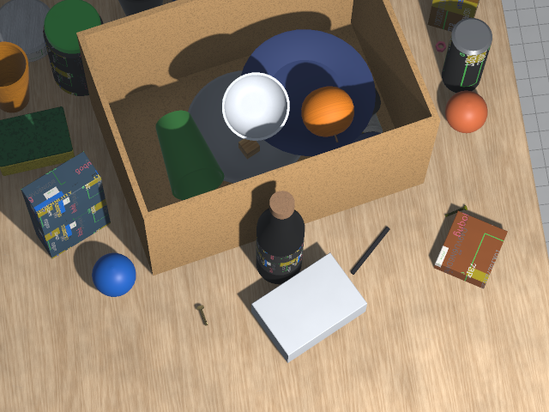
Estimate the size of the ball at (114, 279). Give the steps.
Real size ≈ 5.5 cm
Edges: (114, 253), (114, 296)
Size in pixels = 296 − 253 = 43 px
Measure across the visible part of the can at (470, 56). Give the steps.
Real size ≈ 5.1 cm
Edges: (447, 50), (485, 60)
Size in pixels = √((485 − 447)² + (60 − 50)²) = 39 px
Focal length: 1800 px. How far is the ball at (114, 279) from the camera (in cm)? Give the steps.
Distance = focal length × real size ÷ size in pixels = 1800 × 5.5 ÷ 43 = 230.2 cm
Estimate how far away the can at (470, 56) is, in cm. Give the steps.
Distance = focal length × real size ÷ size in pixels = 1800 × 5.1 ÷ 39 = 235.4 cm
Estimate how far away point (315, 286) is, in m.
2.299
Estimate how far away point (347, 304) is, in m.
2.292
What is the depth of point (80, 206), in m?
2.244
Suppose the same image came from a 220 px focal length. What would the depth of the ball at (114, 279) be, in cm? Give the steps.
Distance = focal length × real size ÷ size in pixels = 220 × 5.5 ÷ 43 = 28.1 cm
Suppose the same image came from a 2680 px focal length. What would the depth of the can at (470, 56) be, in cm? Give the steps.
Distance = focal length × real size ÷ size in pixels = 2680 × 5.1 ÷ 39 = 350.5 cm
